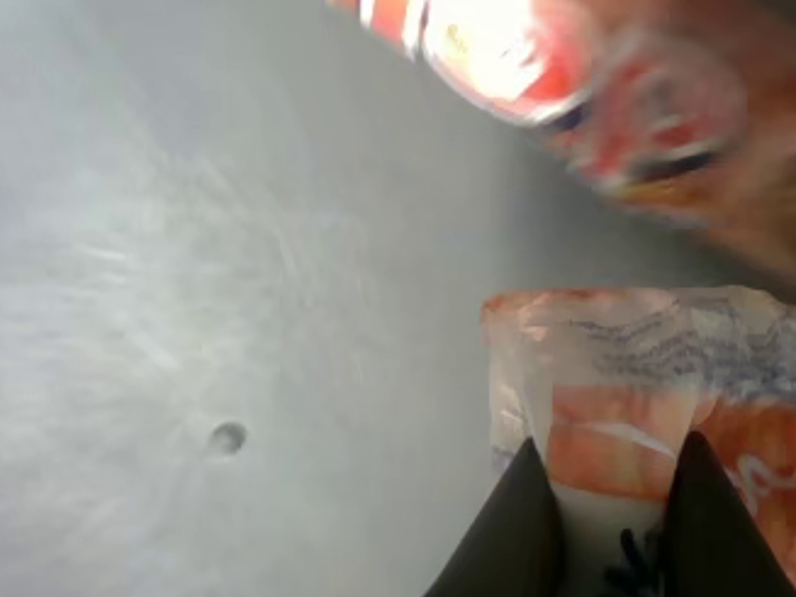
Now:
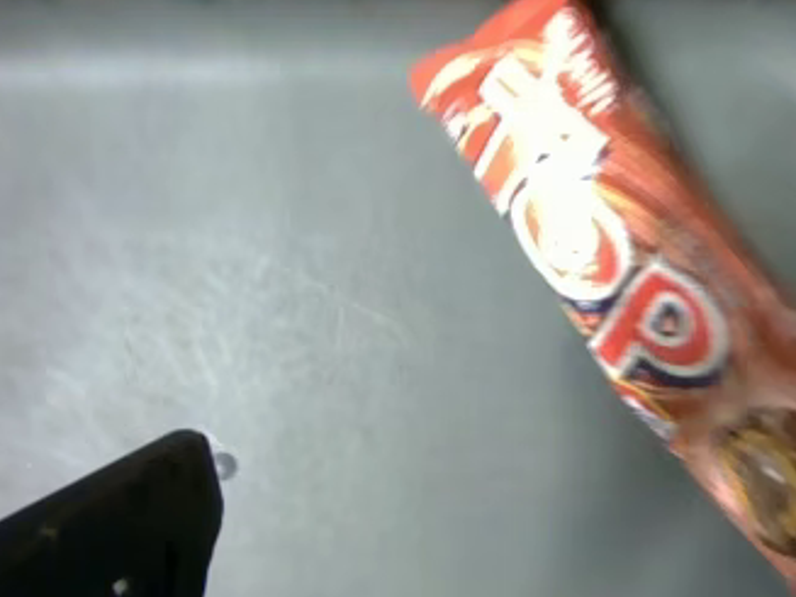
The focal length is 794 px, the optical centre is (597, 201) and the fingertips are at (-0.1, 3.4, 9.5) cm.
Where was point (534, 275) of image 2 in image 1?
[477, 105]
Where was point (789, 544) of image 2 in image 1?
out of view
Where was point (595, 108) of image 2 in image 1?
out of view
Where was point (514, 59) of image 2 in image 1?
out of view
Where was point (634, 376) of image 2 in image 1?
[636, 181]
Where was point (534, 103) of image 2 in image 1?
out of view
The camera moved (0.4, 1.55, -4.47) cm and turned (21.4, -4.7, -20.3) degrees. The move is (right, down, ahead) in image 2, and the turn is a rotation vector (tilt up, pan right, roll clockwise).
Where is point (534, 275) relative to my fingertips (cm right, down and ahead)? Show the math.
Match in image 1: (477, 105)
Lens distortion: small
Without the rotation = (477, 105) rotated by (-21.4, 4.7, 20.3) degrees = (529, 375)
Disparity in y = 375 − 275 = 100 px
Pixels from centre = 375 − 201 = 174 px
Depth = (focal length × move down − pixels from centre × move ahead) / disparity = (794 × 1.55 − 174 × (-4.47)) / 100 = (1230.7 − (-777.78)) / 100 = 2008.48 / 100 = 20.1 cm
Right of the camera = (x − centre x) × depth / focal length = (534 − 597) × 20.1 / 794 = -1.6 cm
Down from the camera = (y − centre y) × depth / focal length = (275 − 201) × 20.1 / 794 = 1.9 cm
From the fingertips = (right, down, depth) − fingertips = (-1.6, 1.9, 20.1) − (-0.1, 3.4, 9.5) = (-1.5, -1.5, 10.6) cm
Would the fingertips close on that exact spot? no
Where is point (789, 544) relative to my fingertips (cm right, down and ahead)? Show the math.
Match in image 1: out of view, so can't triangulate
Depth by eye ≈ 18.1 cm
Right of the camera = (x − centre x) × depth / focal length = (789 − 597) × 18.1 / 794 = 4.4 cm
Down from the camera = (y − centre y) × depth / focal length = (544 − 201) × 18.1 / 794 = 7.8 cm
From the fingertips = (right, down, depth) − fingertips = (4.4, 7.8, 18.1) − (-0.1, 3.4, 9.5) = (4.5, 4.4, 8.6) cm
Would the fingertips close on that exact spot? no
